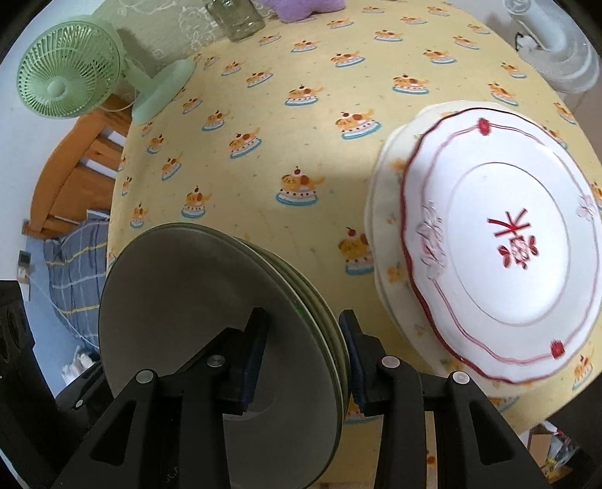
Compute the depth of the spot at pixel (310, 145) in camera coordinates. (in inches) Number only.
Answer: 8.0
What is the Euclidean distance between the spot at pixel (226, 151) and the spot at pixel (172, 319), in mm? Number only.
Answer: 186
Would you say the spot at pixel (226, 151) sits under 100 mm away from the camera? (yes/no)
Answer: No
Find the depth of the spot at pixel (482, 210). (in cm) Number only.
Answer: 12.3
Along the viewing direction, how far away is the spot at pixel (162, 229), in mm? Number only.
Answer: 89
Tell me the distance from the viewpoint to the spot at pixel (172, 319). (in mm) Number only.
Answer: 120
